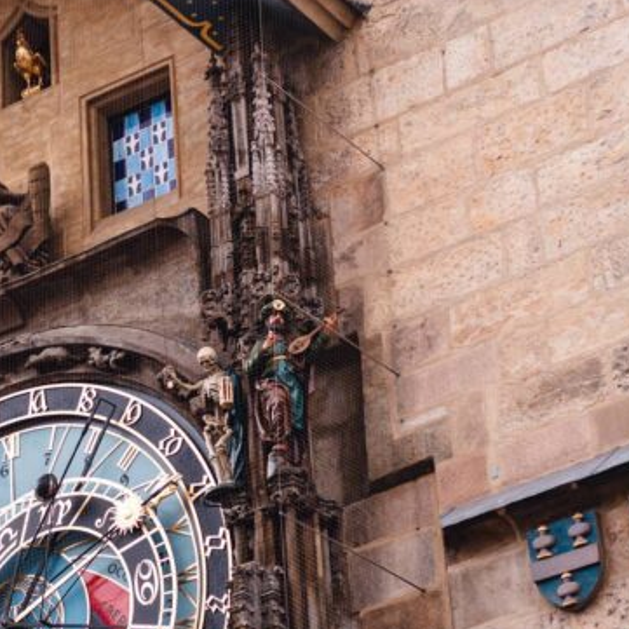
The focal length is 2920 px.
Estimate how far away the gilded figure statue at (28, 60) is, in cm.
1440.6
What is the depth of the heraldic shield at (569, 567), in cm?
1121.9
